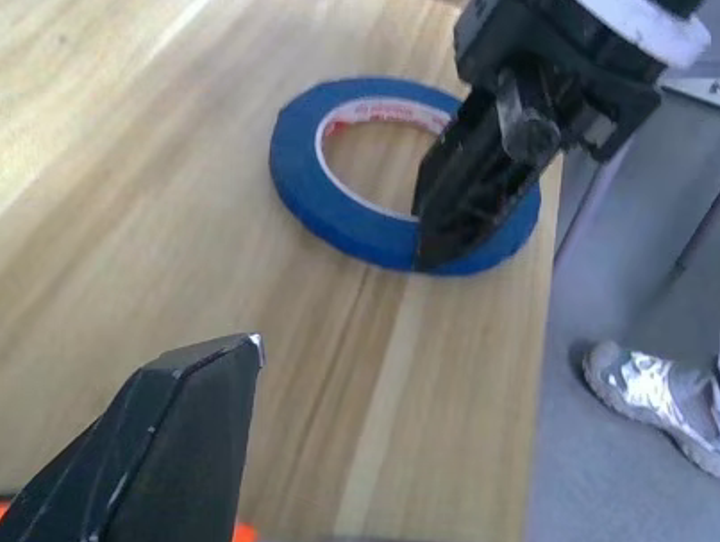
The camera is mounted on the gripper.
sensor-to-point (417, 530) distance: 20 centimeters
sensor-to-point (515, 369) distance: 25 centimeters
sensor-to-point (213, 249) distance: 26 centimeters
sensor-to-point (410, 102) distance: 33 centimeters
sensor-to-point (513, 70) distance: 20 centimeters
